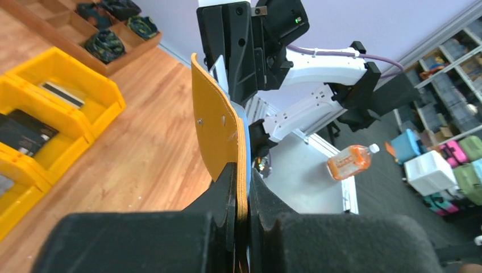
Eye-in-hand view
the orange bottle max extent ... 20.1 cm
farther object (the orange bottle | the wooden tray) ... the orange bottle
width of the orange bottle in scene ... 10.3 cm
